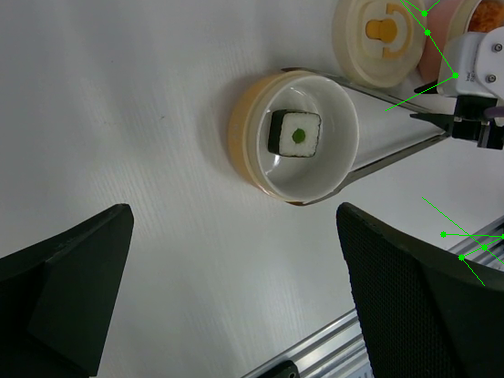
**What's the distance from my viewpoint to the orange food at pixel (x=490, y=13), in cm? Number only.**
38.6

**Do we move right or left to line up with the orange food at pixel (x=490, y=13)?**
right

